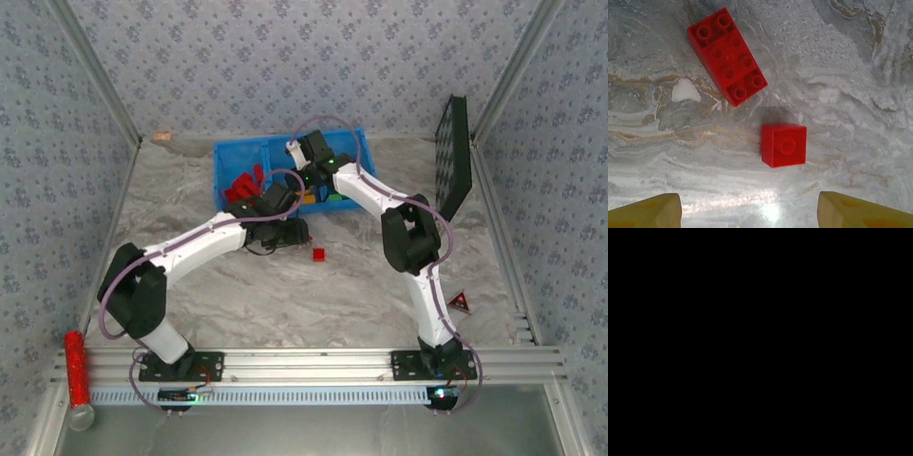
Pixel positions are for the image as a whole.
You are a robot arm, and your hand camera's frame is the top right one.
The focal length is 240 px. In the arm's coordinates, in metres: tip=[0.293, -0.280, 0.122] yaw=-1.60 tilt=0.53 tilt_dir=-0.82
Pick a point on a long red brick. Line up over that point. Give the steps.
Long red brick: pixel (727, 57)
Going straight down, the gripper lands at: (697, 149)
Error right in the image ≈ 0.019 m
Error up in the image ≈ 0.070 m
Image right, in the arm's axes = (cos(yaw), sin(yaw)) = (cos(-1.60), sin(-1.60)) = (-0.029, -1.000)
Image up, in the arm's axes = (-sin(yaw), cos(yaw)) = (1.000, -0.029)
Move = error right · image right + error up · image up = 0.019 · (-0.029, -1.000) + 0.070 · (1.000, -0.029) = (0.069, -0.021) m
New position = tip + move = (0.293, -0.280) + (0.069, -0.021) = (0.362, -0.301) m
Length of the move = √(0.069² + (-0.021)²) = 0.072 m
Lined up before the move (within 0.02 m)? 0.072 ≥ 0.02, so no
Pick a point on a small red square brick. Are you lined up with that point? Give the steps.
Small red square brick: pixel (785, 145)
Going straight down, the gripper lands at: (697, 149)
Error right in the image ≈ 0.066 m
Error up in the image ≈ 0.002 m
Image right, in the arm's axes = (cos(yaw), sin(yaw)) = (cos(-1.60), sin(-1.60)) = (-0.029, -1.000)
Image up, in the arm's axes = (-sin(yaw), cos(yaw)) = (1.000, -0.029)
Move = error right · image right + error up · image up = 0.066 · (-0.029, -1.000) + 0.002 · (1.000, -0.029) = (0.000, -0.066) m
New position = tip + move = (0.293, -0.280) + (0.000, -0.066) = (0.293, -0.346) m
Length of the move = √(0.000² + (-0.066)²) = 0.066 m
Lined up (within 0.02 m)? 0.066 ≥ 0.02, so no
